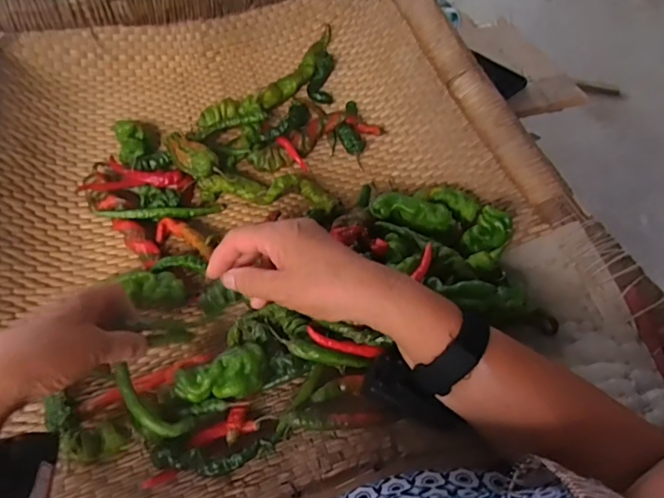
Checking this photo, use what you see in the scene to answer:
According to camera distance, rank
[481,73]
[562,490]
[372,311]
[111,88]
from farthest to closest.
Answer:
[111,88]
[481,73]
[372,311]
[562,490]

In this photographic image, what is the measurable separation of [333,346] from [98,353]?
0.177 metres

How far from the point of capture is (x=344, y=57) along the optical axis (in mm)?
667

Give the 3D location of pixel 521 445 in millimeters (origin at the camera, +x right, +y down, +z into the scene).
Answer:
(128, 132, 338)

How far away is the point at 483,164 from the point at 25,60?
21.84 inches

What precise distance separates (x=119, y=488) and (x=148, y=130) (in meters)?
0.411

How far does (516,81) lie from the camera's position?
706 millimetres

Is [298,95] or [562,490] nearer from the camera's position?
[562,490]

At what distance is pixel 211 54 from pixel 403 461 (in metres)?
0.539

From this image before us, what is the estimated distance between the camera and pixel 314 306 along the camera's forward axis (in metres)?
0.340

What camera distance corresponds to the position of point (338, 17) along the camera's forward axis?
2.188 feet

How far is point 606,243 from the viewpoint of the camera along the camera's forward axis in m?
0.466

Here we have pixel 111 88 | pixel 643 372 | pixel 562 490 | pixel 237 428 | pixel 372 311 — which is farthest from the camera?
pixel 111 88

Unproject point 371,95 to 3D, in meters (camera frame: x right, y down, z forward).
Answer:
(0.053, -0.203, 0.636)

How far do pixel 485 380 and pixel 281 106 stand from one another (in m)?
0.446

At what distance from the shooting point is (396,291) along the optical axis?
33.1 cm

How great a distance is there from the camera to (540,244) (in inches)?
19.49

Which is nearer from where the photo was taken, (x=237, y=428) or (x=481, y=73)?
(x=237, y=428)

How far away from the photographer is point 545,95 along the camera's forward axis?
27.22 inches

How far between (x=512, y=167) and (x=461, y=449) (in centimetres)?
29.0

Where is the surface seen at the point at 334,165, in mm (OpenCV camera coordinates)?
(3, -103, 596)

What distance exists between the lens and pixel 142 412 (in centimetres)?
36.7

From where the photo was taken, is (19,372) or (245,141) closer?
(19,372)
